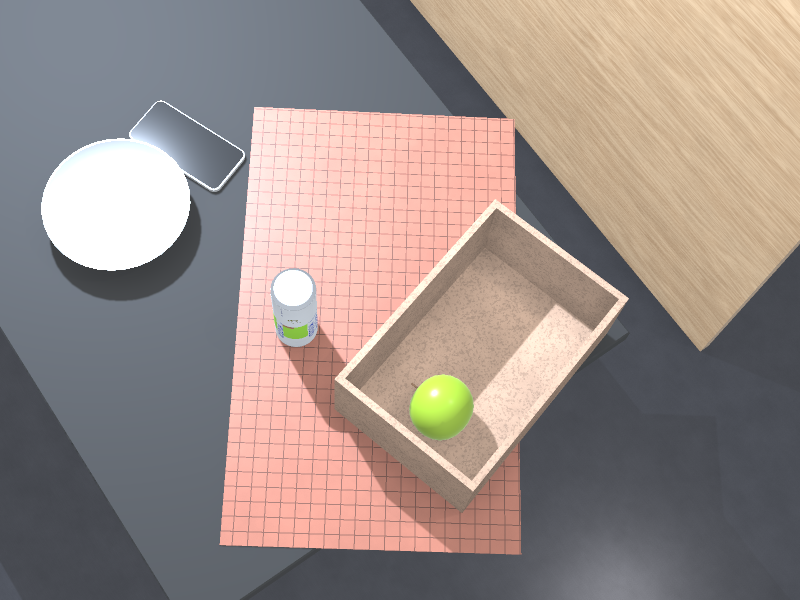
What distance separates the bowl @ x=115, y=204 from the camera?
A) 2.3 m
B) 1.0 m
C) 0.7 m
D) 1.5 m
D) 1.5 m
Farther one, the surface at x=471, y=215 or the can @ x=294, y=307?
A) the can @ x=294, y=307
B) the surface at x=471, y=215
B) the surface at x=471, y=215
Measure the can @ x=294, y=307 to the bowl @ x=115, y=204, straight line. Round it.
0.3 m
